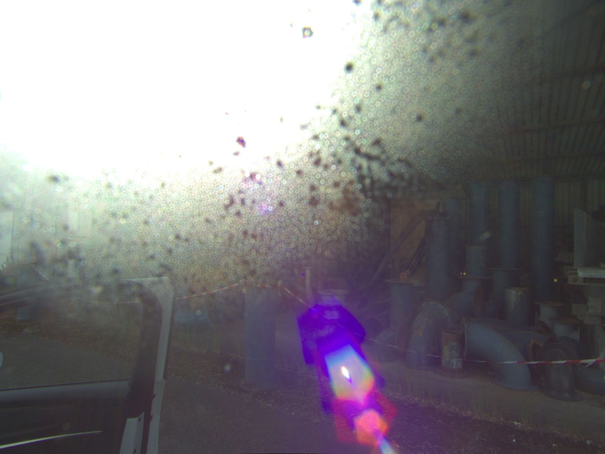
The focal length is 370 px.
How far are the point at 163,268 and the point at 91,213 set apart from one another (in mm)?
5752

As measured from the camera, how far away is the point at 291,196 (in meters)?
21.5

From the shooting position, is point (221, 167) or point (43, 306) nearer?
point (43, 306)

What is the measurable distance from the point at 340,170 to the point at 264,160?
335cm

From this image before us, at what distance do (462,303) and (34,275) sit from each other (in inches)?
297

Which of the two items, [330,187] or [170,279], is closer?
[170,279]

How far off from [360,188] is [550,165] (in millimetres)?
7744

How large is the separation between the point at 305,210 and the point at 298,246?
8.91 ft

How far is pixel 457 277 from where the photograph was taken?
6891 millimetres

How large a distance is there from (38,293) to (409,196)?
15511 mm

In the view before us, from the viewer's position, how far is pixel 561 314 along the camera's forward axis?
5462 millimetres

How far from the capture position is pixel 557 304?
221 inches

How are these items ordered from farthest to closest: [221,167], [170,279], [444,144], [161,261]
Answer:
1. [221,167]
2. [444,144]
3. [170,279]
4. [161,261]

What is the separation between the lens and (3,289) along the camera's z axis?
7.43 meters

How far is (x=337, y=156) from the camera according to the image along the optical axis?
13.9 metres

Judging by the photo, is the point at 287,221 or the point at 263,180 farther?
the point at 287,221

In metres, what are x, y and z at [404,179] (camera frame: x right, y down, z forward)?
(4.49, -2.01, 16.76)

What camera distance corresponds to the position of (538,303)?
6.21 metres

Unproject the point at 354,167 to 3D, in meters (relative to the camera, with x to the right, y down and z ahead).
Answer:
(2.13, -2.37, 15.65)

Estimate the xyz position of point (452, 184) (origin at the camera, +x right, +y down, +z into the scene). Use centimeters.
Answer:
(672, -186, 1716)

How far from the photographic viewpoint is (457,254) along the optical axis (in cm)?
691

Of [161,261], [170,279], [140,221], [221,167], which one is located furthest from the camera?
[221,167]

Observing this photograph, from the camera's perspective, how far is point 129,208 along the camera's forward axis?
11.5 metres
